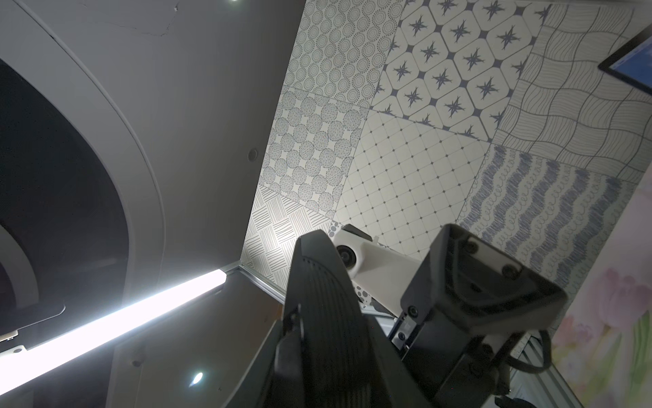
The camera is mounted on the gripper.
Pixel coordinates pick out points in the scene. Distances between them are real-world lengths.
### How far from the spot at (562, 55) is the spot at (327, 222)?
713 millimetres.

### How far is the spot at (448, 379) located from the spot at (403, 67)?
711 millimetres.

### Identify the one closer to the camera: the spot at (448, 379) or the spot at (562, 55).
The spot at (448, 379).

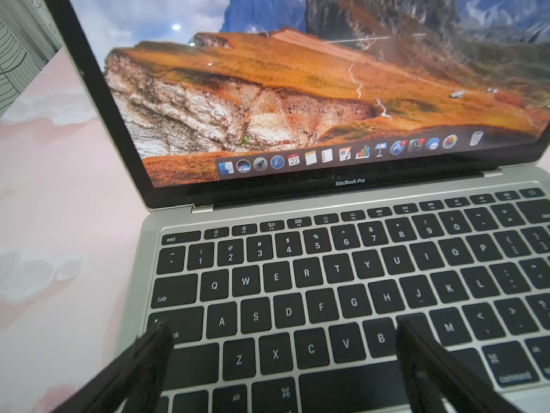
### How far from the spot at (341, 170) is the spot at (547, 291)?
135 millimetres.

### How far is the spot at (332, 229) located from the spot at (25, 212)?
240 millimetres.

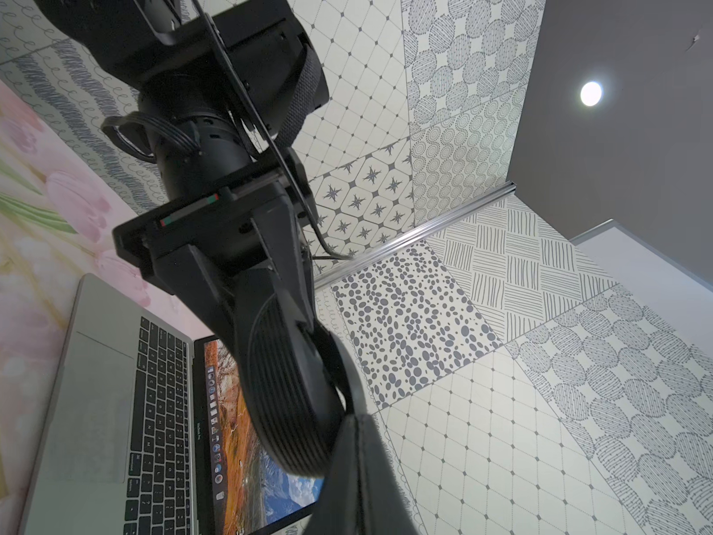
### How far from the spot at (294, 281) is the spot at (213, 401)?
443 millimetres.

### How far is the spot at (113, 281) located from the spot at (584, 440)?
867 millimetres.

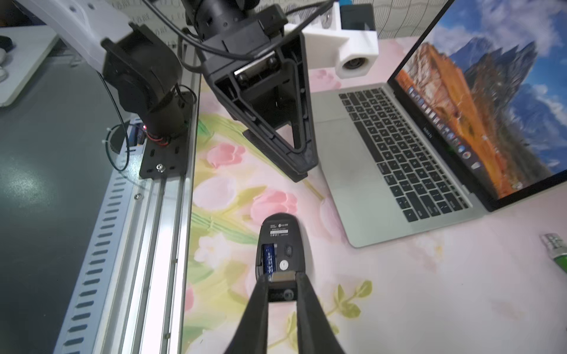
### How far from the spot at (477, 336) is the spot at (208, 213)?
360 millimetres.

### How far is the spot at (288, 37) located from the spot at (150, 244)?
293 millimetres.

